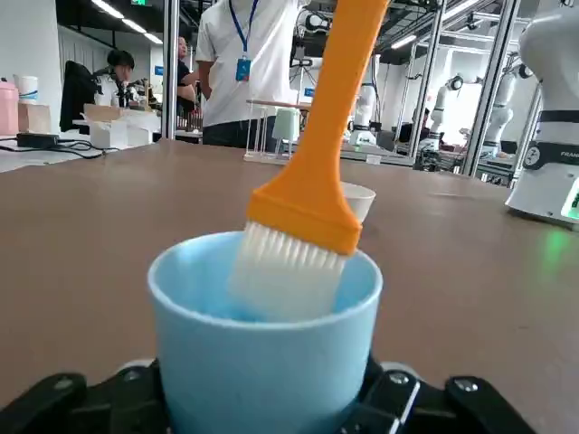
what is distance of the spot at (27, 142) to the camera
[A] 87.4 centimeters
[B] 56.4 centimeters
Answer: A
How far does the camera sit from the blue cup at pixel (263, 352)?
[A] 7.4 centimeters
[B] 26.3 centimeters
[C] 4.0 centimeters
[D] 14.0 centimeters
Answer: A
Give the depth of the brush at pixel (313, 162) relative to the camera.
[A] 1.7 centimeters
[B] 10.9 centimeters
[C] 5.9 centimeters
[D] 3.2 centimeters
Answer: B
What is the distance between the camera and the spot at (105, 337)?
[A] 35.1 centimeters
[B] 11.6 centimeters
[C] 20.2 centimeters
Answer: C
